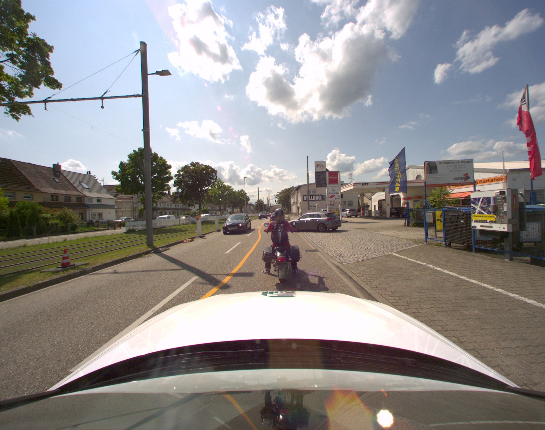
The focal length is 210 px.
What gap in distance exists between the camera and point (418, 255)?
6262 mm

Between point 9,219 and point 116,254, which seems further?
point 9,219

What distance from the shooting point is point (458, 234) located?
6733 mm

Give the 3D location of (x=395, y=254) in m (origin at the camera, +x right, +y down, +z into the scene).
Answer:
(3.91, 1.22, 6.64)

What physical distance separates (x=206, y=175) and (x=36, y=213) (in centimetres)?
2281

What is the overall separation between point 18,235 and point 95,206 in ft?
71.1

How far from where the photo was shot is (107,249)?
35.6 feet

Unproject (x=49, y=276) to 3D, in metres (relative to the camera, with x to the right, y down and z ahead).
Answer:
(-5.89, 1.59, 5.67)

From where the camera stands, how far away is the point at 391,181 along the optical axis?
53.4 feet

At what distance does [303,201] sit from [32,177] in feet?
152

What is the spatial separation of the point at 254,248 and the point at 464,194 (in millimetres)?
27286

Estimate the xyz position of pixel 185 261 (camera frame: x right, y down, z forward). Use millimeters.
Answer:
(-2882, 1518, 7047)

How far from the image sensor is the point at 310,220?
1498 cm

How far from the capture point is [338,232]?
13.4 metres

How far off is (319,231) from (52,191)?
133 feet

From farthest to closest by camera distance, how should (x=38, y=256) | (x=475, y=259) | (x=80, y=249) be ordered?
1. (x=80, y=249)
2. (x=38, y=256)
3. (x=475, y=259)

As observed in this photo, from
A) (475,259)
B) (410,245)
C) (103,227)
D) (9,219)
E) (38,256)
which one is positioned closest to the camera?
(475,259)

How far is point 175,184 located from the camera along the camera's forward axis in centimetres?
4032

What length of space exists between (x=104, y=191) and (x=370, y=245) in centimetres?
5199

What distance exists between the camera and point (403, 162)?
16.0 meters

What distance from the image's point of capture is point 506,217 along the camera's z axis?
4.99m

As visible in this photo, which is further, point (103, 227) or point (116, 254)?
point (103, 227)

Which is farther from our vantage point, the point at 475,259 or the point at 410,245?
the point at 410,245
